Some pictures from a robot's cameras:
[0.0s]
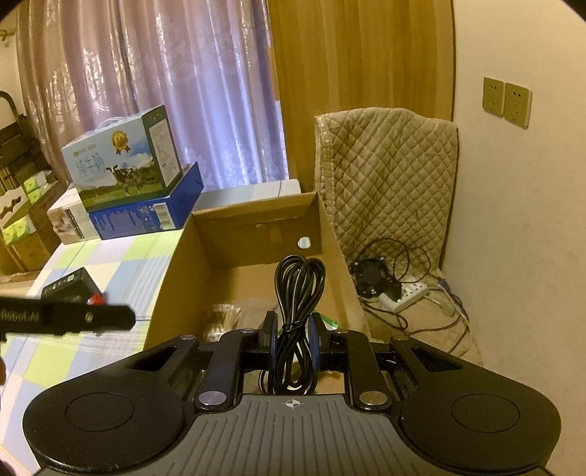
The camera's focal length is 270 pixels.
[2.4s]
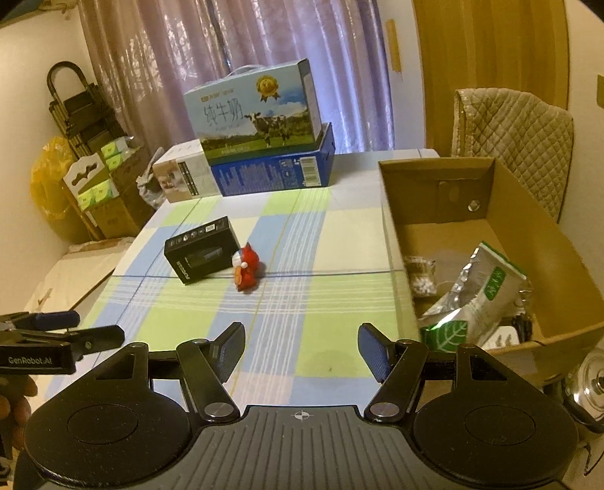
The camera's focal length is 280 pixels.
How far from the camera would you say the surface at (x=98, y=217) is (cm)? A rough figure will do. about 119 cm
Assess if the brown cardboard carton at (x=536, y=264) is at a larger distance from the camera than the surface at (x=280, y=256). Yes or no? no
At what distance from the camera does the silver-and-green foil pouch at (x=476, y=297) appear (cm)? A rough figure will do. about 27 cm
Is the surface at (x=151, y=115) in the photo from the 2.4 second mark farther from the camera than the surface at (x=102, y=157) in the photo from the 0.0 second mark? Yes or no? yes
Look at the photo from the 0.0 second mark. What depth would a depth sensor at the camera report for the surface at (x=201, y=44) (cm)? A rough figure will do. about 110 cm
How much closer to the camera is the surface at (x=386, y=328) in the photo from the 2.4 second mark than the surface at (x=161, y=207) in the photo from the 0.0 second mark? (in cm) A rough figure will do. 24 cm
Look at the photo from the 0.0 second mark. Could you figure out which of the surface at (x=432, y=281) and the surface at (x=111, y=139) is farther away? the surface at (x=432, y=281)
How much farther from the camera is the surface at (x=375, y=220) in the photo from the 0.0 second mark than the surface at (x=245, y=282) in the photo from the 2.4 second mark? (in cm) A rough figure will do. 33 cm
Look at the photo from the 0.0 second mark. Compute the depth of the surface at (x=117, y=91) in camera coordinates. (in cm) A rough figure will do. about 118 cm
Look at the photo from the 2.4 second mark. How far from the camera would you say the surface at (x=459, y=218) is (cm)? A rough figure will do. about 46 cm
